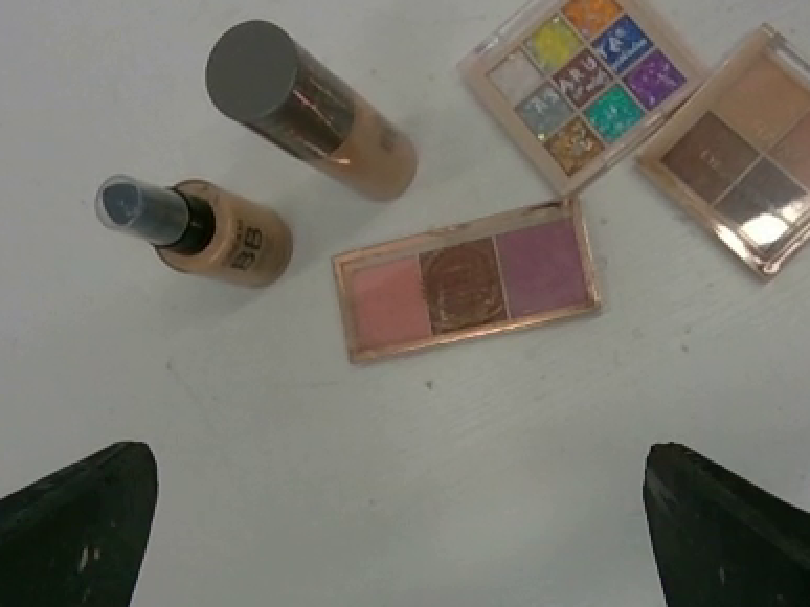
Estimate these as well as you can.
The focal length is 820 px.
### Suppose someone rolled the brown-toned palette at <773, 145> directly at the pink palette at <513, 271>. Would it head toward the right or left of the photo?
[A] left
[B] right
[A]

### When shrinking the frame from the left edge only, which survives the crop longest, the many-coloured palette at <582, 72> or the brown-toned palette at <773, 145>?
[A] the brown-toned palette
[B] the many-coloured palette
[A]

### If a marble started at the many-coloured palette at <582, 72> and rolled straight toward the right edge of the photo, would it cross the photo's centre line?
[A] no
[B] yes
[A]

